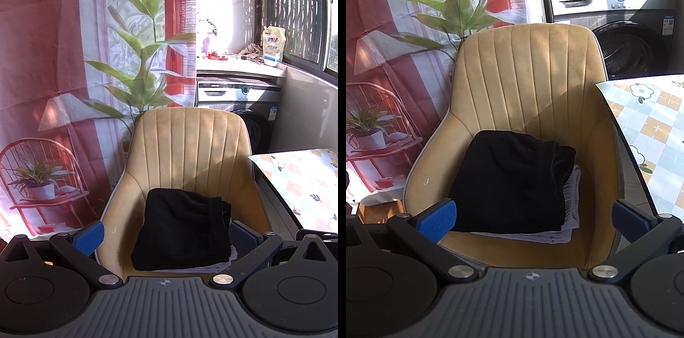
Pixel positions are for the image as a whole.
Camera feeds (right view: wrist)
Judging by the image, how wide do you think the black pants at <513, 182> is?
28.2 cm.

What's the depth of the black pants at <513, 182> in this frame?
60.5 cm.

